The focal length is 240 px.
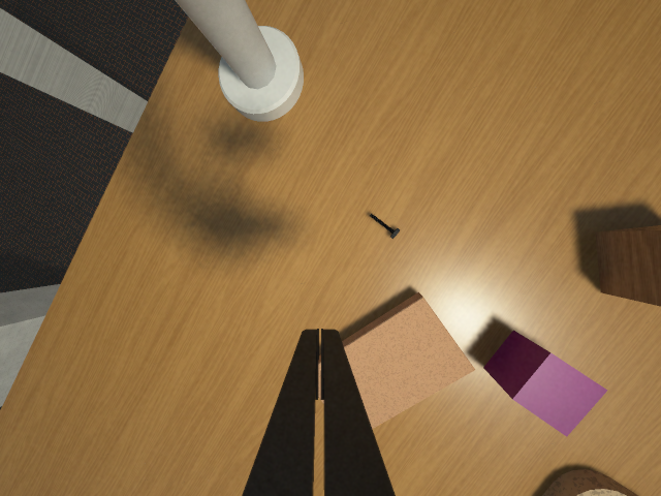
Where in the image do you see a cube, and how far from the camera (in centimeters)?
[543,382], 19.7 centimeters

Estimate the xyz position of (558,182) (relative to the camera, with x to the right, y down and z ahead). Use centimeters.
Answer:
(22.1, -6.4, 23.4)

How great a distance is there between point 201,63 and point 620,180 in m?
0.451

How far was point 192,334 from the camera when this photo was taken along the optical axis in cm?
29.5

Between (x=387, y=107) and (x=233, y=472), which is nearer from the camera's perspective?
(x=387, y=107)

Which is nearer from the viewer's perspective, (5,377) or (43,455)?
(43,455)

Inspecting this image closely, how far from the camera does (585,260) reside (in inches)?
9.21

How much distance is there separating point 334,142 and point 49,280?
1.936 metres

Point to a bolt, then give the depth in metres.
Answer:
[385,226], 0.251 metres

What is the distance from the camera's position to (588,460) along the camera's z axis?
0.788 ft

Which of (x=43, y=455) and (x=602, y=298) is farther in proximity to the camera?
(x=43, y=455)

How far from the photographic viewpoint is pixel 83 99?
2.751 feet

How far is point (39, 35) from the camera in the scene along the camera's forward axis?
26.91 inches

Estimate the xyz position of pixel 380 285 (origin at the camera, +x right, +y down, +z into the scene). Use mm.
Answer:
(54, 41, 261)

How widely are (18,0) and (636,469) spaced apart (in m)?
2.741

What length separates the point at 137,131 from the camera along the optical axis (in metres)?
0.294

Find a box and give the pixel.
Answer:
(402,360)

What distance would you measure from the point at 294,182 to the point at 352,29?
17.1 cm

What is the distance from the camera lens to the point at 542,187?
0.236 m

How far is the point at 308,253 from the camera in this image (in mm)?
271
